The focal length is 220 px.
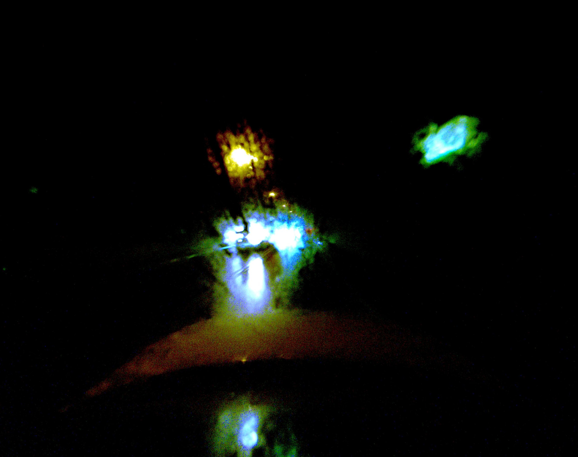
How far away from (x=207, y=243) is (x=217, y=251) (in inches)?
93.7

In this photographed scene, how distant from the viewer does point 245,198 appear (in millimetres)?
23085

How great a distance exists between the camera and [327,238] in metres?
24.2

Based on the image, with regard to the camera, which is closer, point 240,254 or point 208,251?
point 208,251

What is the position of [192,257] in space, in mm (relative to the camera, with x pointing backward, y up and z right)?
(-11789, -1606, -5494)

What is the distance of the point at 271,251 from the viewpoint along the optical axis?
586 inches

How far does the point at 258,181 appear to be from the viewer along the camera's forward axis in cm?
1526

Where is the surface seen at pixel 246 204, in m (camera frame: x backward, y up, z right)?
(-26.77, 2.81, -5.79)

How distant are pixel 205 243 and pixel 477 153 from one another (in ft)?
55.2

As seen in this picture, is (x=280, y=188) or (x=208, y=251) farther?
(x=280, y=188)

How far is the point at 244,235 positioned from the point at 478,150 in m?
14.3

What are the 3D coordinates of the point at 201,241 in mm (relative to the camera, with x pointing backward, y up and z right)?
(-16268, -1075, -6850)

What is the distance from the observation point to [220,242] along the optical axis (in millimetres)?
19341

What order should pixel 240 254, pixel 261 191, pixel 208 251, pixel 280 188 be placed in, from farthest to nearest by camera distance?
1. pixel 261 191
2. pixel 280 188
3. pixel 240 254
4. pixel 208 251

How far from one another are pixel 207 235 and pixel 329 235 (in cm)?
1294

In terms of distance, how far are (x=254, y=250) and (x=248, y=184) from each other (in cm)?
523

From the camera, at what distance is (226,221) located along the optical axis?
21.4 meters

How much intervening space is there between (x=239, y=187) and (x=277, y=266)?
10845mm

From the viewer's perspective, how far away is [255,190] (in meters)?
19.7

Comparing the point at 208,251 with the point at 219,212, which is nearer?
the point at 208,251

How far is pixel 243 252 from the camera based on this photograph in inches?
634

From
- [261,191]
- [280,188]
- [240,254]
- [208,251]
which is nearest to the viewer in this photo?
[208,251]

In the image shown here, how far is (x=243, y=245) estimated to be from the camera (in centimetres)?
1595
